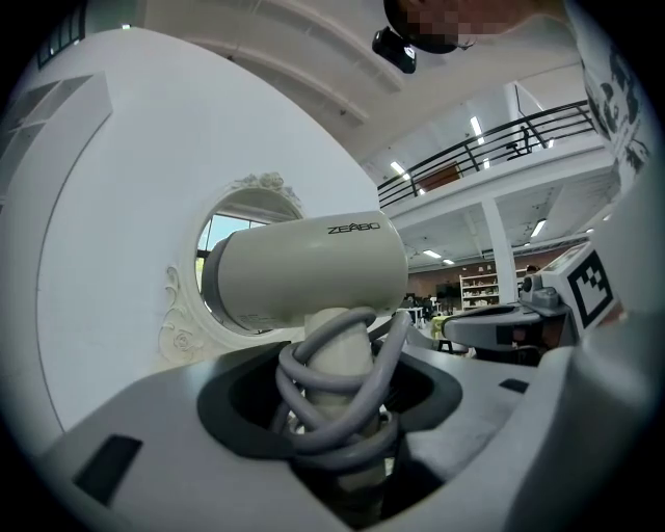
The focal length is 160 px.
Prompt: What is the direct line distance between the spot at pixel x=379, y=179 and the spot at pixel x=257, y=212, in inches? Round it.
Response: 211 inches

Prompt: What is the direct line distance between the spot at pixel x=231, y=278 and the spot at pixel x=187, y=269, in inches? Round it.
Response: 19 inches

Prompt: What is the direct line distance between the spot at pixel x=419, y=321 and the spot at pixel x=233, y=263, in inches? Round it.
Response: 231 inches

